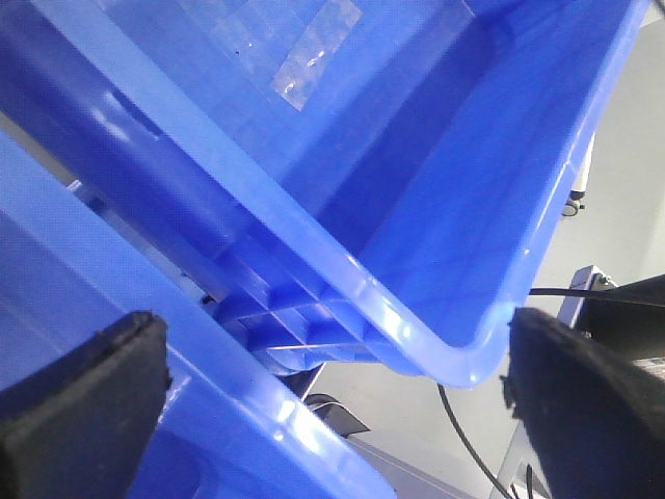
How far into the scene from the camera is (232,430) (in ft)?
0.61

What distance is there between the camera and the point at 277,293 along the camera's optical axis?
255mm

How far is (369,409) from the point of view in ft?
3.95

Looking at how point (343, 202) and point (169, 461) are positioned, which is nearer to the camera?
point (169, 461)

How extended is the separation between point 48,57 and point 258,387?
0.419 feet

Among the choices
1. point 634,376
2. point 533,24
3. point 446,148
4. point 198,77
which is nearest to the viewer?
point 634,376

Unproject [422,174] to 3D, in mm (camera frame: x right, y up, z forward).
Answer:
(79, 49, 455)

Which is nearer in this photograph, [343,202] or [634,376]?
[634,376]

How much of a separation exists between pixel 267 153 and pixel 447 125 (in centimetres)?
19.7

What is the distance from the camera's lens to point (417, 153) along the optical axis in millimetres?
475

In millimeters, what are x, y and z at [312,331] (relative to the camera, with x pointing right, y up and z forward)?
(-11, -53, 265)

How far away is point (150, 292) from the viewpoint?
154mm

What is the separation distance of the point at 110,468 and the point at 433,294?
0.21 meters

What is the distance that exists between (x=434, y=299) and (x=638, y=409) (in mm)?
198

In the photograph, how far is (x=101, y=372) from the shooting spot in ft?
0.29

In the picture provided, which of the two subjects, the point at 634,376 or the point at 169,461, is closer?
the point at 634,376

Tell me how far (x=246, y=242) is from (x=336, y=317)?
5.0cm

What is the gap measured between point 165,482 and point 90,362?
0.25m

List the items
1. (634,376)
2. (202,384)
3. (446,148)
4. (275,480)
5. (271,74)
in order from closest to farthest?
(634,376) < (202,384) < (275,480) < (271,74) < (446,148)

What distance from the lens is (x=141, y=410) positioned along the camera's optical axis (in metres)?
0.10

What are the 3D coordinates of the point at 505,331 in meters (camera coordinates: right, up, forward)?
(0.077, -0.046, 0.229)

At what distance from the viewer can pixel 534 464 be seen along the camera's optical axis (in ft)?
2.10

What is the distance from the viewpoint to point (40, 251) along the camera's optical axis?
0.15 meters
